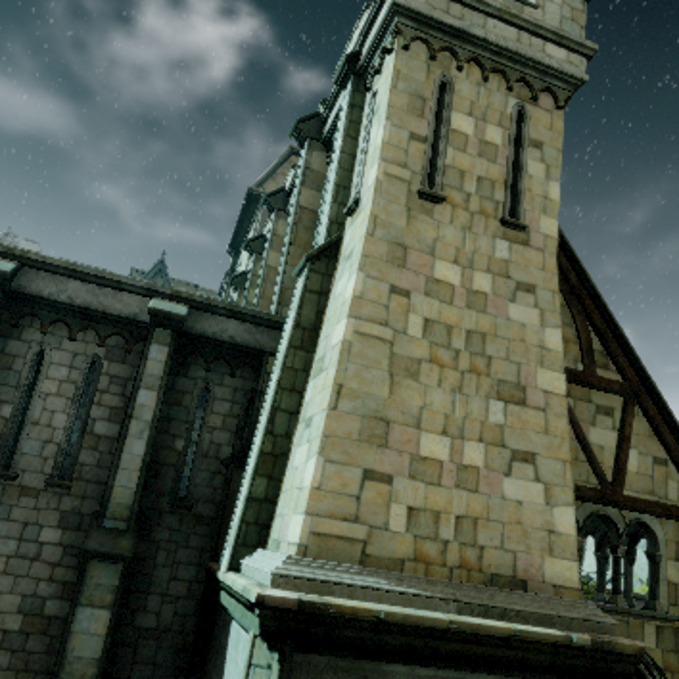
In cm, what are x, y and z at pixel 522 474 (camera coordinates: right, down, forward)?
(275, 204, 915)

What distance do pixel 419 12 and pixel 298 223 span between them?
196 inches

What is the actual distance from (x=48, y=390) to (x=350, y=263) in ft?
20.8

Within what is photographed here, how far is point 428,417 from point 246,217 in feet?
75.7

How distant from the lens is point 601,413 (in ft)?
42.6

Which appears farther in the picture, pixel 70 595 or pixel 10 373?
pixel 10 373

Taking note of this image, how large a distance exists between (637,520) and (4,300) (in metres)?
13.3

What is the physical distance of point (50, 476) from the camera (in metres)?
11.3

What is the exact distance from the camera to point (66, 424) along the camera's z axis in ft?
38.0

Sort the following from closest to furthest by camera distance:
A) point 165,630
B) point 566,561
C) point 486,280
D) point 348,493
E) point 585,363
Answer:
point 348,493 < point 566,561 < point 486,280 < point 165,630 < point 585,363

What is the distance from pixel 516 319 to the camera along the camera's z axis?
1012cm

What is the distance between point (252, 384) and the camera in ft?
42.5

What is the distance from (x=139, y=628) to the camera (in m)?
10.9

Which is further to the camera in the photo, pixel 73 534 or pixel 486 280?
pixel 73 534

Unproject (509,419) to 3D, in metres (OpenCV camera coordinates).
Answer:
(2.61, 1.23, 9.41)

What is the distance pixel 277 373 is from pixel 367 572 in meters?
3.91

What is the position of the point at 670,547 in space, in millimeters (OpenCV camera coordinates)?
(6880, 4339, 12629)

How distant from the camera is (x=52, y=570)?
1080cm

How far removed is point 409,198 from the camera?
1022 cm

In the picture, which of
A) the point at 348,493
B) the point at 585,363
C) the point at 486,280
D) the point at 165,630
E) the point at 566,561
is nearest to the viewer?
the point at 348,493

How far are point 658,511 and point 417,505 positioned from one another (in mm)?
7086

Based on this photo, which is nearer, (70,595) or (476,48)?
(70,595)

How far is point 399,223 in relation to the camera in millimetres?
10007
